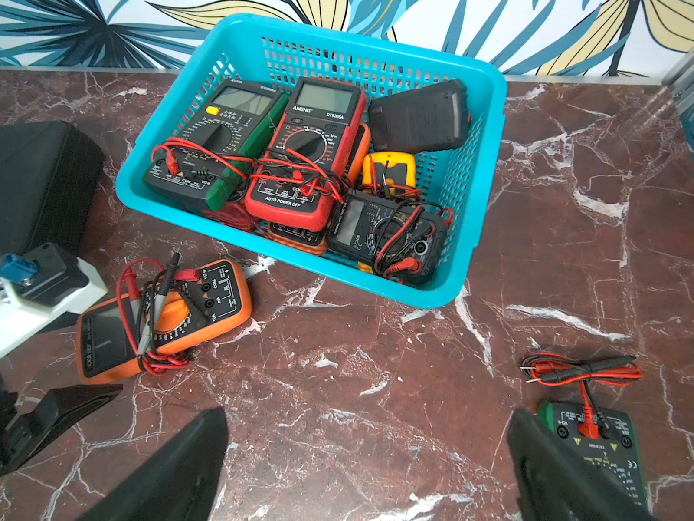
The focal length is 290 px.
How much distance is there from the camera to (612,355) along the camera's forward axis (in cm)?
30.3

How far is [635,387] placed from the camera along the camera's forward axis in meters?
0.292

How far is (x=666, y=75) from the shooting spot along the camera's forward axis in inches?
16.55

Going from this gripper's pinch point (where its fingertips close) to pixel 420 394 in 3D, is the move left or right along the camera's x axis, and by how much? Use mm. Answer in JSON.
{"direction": "right", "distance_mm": 75}

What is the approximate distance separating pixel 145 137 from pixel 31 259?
0.160 meters

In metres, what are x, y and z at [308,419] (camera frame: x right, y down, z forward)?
(-0.041, 0.159, 0.318)

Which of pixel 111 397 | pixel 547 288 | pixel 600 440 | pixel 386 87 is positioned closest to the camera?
pixel 600 440

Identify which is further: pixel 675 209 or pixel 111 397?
pixel 675 209

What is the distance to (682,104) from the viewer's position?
42.3 centimetres

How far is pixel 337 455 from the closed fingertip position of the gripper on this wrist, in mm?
251

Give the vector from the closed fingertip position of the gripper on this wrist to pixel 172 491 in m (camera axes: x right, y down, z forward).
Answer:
(-0.048, 0.003, -0.021)

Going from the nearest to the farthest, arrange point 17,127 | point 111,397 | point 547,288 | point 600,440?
point 600,440 → point 111,397 → point 547,288 → point 17,127

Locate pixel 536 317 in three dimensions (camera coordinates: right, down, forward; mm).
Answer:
(218, 60, 324)

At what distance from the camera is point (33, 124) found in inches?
15.88

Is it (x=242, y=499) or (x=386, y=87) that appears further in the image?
(x=386, y=87)

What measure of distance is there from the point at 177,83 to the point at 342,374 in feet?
1.187

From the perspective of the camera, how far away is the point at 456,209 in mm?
291

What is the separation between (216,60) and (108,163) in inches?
9.14

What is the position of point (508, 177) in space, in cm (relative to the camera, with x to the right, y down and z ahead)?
(21.9, -10.4, 38.1)

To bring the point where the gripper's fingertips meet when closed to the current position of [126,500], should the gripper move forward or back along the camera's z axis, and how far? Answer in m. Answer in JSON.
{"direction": "back", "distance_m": 0.032}

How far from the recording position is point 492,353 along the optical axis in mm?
317

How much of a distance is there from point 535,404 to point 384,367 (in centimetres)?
16.1

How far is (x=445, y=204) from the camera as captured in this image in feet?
1.092

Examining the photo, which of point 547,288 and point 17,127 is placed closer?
point 547,288

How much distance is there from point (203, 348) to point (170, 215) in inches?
5.96

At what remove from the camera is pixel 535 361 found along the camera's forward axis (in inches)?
11.89

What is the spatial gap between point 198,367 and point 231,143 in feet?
0.780
